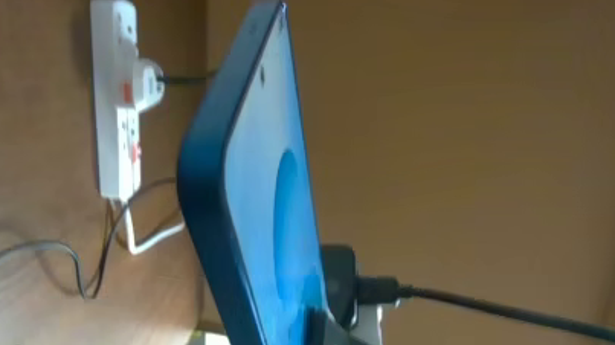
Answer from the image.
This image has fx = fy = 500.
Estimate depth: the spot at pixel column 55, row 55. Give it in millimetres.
433

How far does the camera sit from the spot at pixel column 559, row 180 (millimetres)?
862

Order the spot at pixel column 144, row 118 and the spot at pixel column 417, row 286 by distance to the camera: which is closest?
spot at pixel column 144, row 118

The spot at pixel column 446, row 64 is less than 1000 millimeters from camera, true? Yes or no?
yes

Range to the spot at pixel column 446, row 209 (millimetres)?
899

